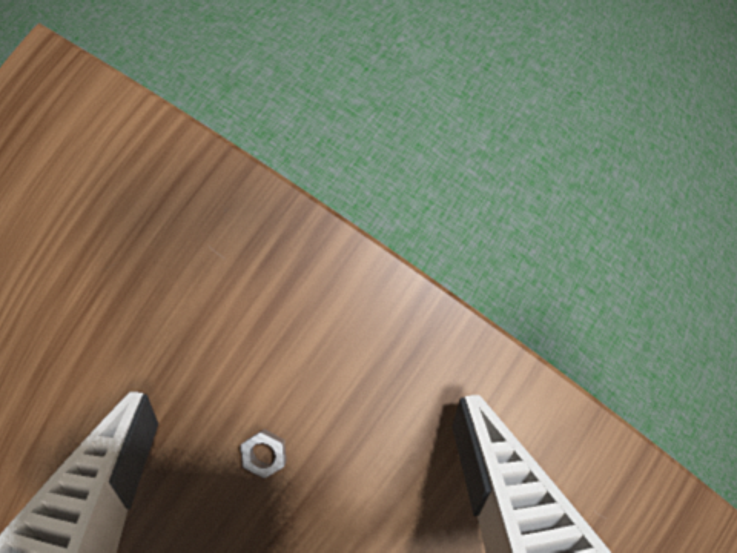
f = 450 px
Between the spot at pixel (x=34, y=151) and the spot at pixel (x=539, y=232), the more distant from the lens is the spot at pixel (x=539, y=232).
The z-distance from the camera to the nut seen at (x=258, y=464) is 13 centimetres.
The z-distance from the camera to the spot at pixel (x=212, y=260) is 14 centimetres.
